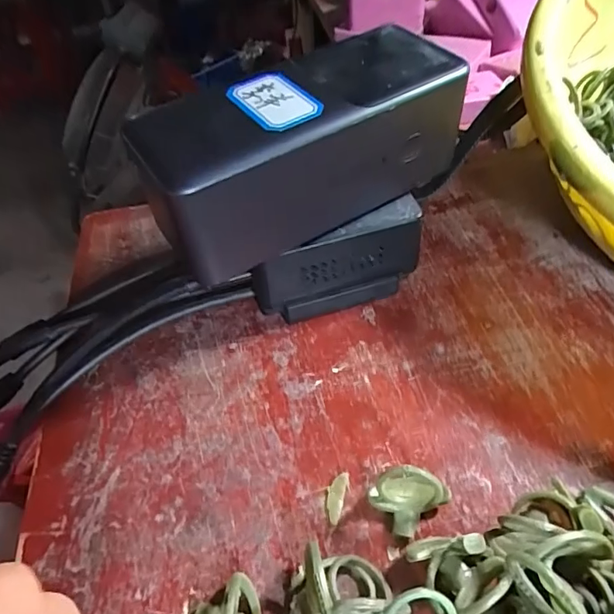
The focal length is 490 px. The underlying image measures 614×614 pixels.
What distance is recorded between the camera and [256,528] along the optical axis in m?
0.180

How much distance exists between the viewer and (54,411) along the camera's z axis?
0.712 feet

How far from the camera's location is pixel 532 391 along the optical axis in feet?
0.674

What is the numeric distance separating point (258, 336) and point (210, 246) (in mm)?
66

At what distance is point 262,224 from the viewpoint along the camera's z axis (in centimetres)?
17.9

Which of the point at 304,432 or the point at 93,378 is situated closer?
the point at 304,432

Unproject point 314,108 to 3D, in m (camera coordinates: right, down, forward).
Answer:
(0.003, -0.070, 0.171)

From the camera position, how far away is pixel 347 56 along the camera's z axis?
194 mm

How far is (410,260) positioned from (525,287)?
0.201ft

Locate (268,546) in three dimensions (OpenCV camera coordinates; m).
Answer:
(-0.014, 0.087, 0.176)

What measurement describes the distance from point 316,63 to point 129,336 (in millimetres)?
143

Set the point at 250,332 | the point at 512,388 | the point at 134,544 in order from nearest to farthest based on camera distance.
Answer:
1. the point at 134,544
2. the point at 512,388
3. the point at 250,332

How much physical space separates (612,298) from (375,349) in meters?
0.118

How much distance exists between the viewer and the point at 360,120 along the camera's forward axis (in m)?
0.173

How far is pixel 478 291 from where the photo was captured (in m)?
0.241

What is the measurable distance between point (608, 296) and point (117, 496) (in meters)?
0.238

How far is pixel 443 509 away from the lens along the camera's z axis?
179mm

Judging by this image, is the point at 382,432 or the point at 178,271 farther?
the point at 178,271

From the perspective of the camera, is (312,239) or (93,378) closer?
(312,239)

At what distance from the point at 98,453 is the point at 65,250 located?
153.6 cm

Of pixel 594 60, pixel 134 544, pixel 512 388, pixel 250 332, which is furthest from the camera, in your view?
pixel 594 60

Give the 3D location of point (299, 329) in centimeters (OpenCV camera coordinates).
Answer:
(-0.4, 1.1, 23.5)

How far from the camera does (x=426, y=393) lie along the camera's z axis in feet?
0.687
